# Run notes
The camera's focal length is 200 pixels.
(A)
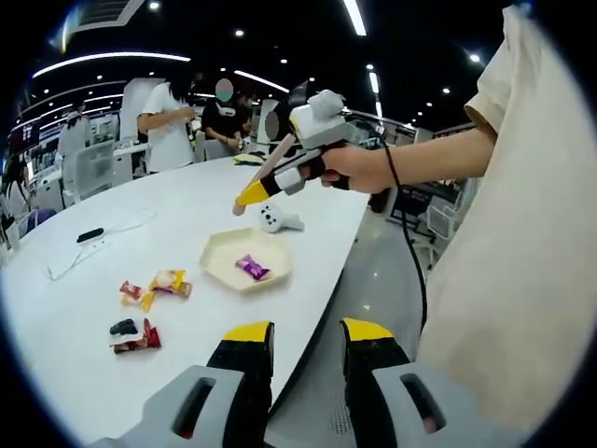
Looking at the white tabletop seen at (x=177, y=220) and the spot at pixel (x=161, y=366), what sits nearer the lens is the spot at pixel (x=161, y=366).
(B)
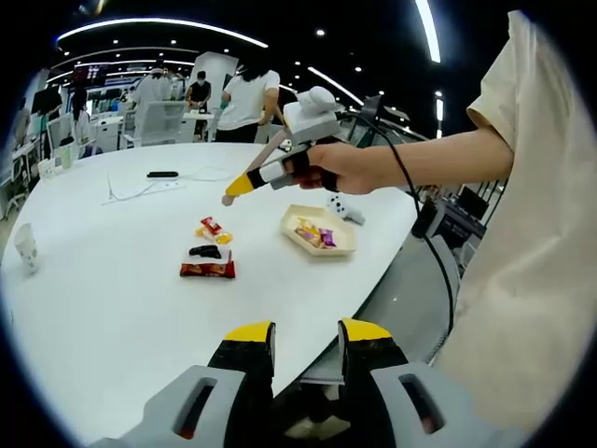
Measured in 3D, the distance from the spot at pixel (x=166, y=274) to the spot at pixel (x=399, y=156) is forty centimetres.
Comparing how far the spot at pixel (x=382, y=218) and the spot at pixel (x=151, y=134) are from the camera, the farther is the spot at pixel (x=151, y=134).
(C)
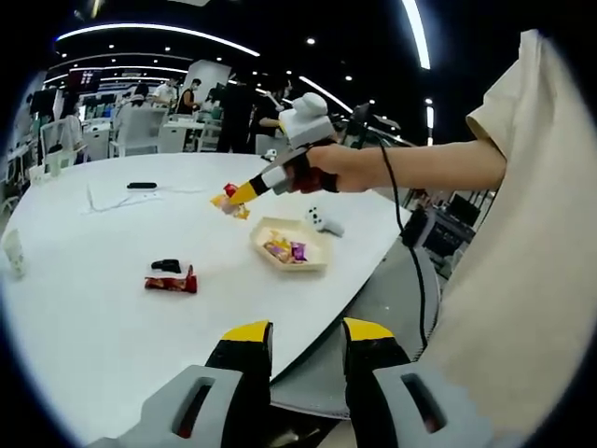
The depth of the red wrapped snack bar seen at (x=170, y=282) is twenty-six centimetres.
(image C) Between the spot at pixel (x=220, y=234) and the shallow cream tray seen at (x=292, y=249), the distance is eighteen centimetres.
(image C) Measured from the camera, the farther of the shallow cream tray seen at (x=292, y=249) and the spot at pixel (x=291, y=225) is the spot at pixel (x=291, y=225).
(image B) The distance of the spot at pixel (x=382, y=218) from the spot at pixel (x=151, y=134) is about one hundred eighty-eight centimetres.
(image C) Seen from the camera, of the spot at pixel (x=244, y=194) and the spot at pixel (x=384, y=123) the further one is the spot at pixel (x=384, y=123).
